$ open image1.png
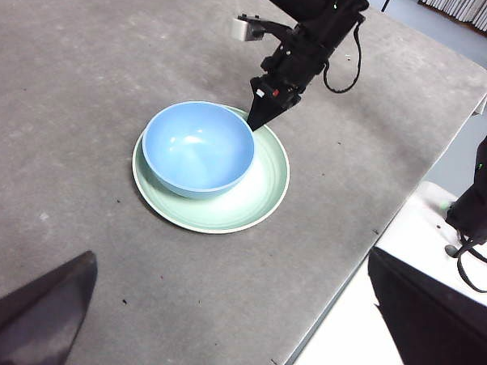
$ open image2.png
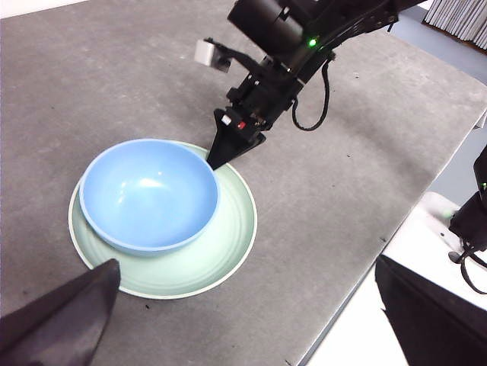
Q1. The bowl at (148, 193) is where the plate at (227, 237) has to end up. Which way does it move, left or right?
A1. Left.

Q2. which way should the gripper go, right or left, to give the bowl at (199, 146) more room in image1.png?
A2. Right.

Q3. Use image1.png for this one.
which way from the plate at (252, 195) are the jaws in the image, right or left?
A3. Left.

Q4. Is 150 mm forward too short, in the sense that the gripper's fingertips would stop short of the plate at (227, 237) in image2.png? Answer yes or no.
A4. Yes.

